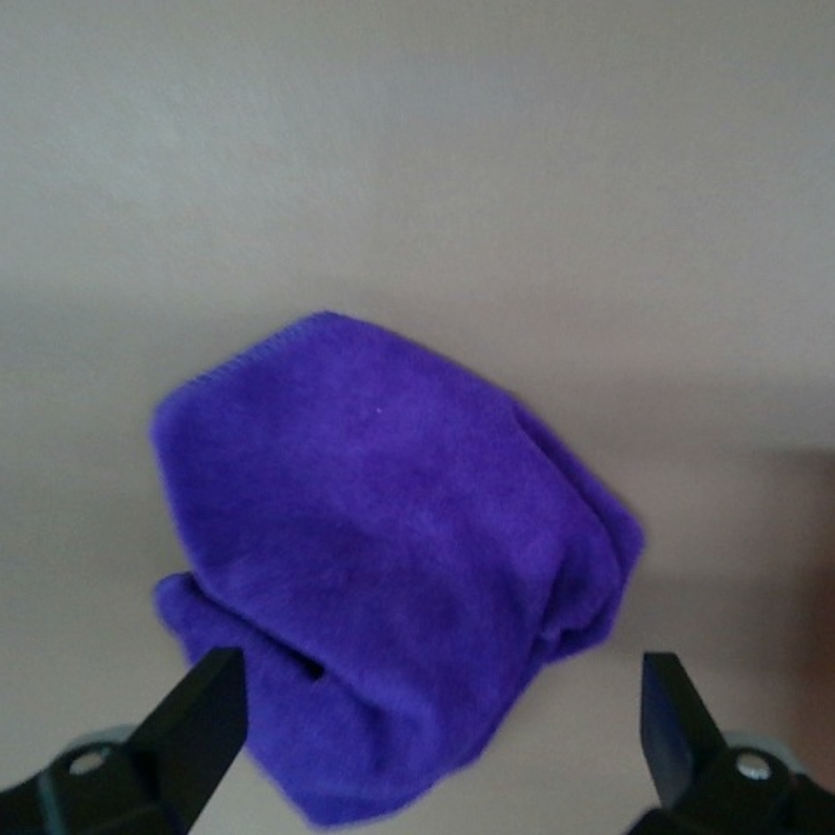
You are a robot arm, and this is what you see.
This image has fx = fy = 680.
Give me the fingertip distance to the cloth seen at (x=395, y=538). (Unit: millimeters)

80

